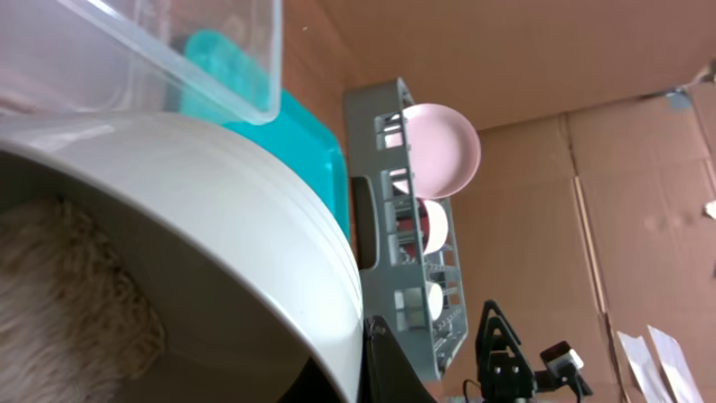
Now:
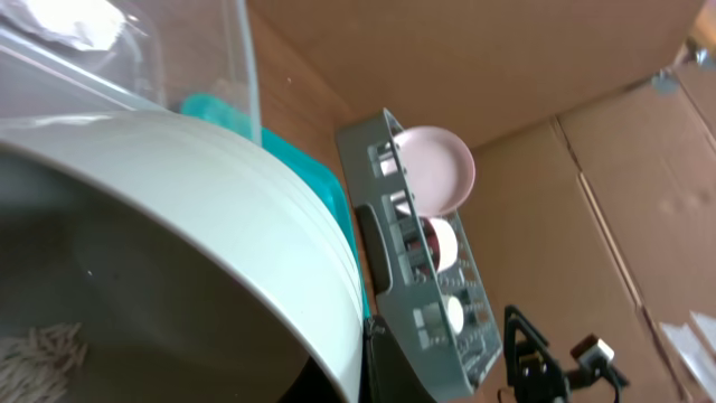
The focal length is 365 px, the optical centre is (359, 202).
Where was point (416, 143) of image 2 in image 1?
[425, 120]
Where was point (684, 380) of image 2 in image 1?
[627, 384]
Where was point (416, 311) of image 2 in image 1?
[398, 293]
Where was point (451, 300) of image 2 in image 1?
[433, 287]
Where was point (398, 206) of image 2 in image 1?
[397, 183]
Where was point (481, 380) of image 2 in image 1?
[447, 365]
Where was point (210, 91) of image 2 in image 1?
[221, 28]
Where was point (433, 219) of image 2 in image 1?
[428, 201]
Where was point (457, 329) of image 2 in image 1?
[434, 316]
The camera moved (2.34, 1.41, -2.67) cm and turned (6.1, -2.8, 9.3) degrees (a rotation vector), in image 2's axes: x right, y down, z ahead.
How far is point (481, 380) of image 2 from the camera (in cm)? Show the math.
In image 1: (447, 365)
Lens distortion: small
With the camera's turn undone = (447, 365) rotated by (-6.1, 2.8, -9.3) degrees = (502, 397)
Shift in x = 502 - 481 = 21 px
Pixels from centre = 502 - 359 = 143 px
Depth = (focal length * move right - pixels from centre * move ahead) / shift = (365 * 2.34 - 143 * (-2.67)) / 21 = (854.1 - (-381.81)) / 21 = 1235.91 / 21 = 58.9 cm
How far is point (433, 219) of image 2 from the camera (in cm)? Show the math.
In image 1: (428, 201)
Lens distortion: small
With the camera's turn undone = (428, 201) rotated by (-6.1, 2.8, -9.3) degrees = (449, 227)
Shift in x = 449 - 433 = 16 px
Pixels from centre = 449 - 359 = 90 px
Depth = (focal length * move right - pixels from centre * move ahead) / shift = (365 * 2.34 - 90 * (-2.67)) / 16 = (854.1 - (-240.3)) / 16 = 1094.4 / 16 = 68.4 cm
